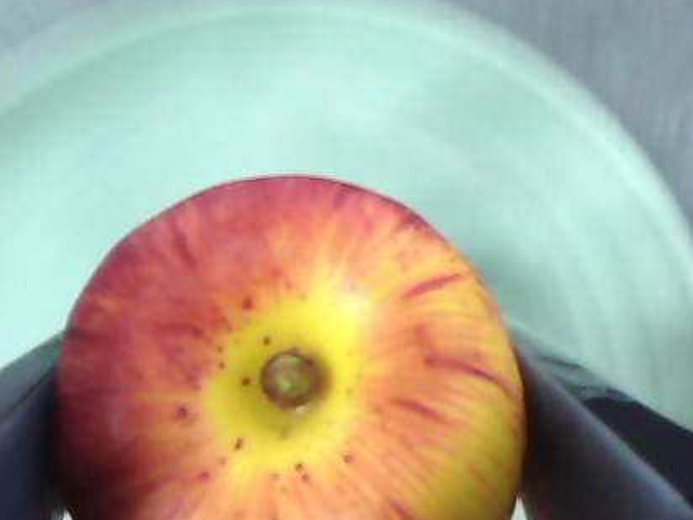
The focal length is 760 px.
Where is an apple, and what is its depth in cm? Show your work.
Position in the image: (288, 362)
Opposite edges: (56, 387), (520, 387)
Size in pixels = 520 − 56 = 464 px
Actual size ≈ 6.4 cm
Depth = focal length × actual size ÷ size in pixels = 760 × 6.4 ÷ 464 = 10.5 cm
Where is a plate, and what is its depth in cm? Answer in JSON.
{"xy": [175, 90], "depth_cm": 22.4}
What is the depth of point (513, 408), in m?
0.10
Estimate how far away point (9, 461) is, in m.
0.10
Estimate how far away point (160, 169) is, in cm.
21.4
